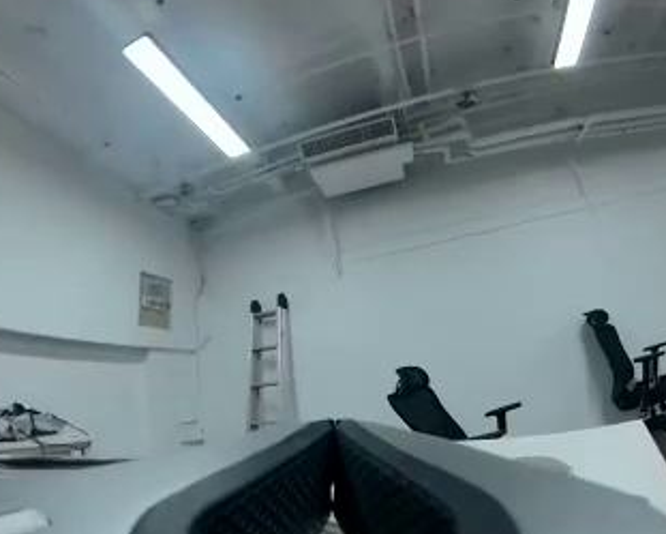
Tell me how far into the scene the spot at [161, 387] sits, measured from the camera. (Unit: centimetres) Somewhere near 281.7 centimetres.
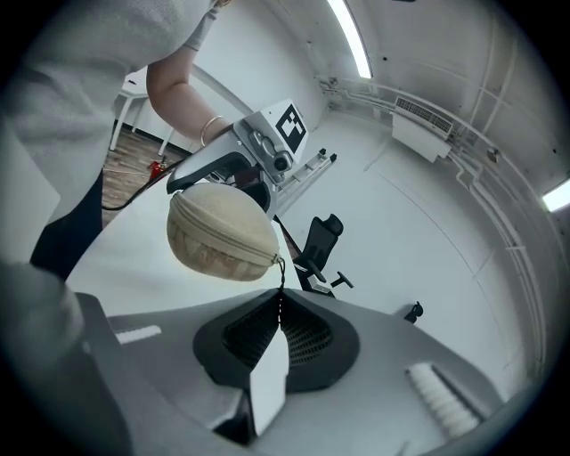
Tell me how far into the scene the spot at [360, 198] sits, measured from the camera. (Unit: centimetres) Somewhere near 202.0 centimetres.
